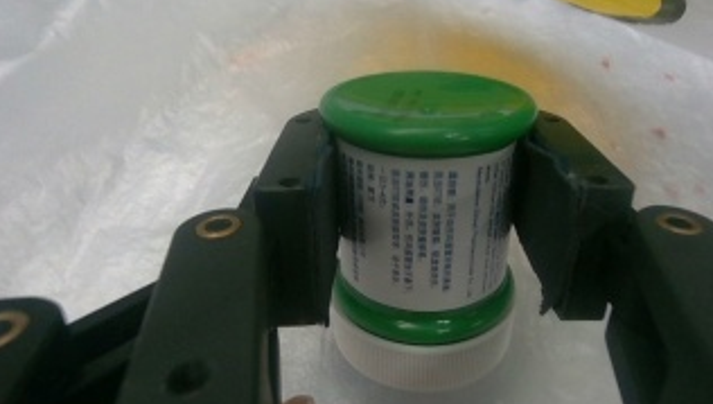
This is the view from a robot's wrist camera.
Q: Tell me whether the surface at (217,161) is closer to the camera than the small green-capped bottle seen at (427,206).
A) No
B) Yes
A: A
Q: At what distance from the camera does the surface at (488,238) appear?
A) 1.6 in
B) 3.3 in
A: B
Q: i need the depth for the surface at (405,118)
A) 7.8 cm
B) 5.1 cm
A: A
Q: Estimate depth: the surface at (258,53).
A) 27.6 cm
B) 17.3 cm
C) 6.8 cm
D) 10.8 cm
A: B
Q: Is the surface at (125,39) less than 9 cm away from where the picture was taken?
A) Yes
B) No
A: B
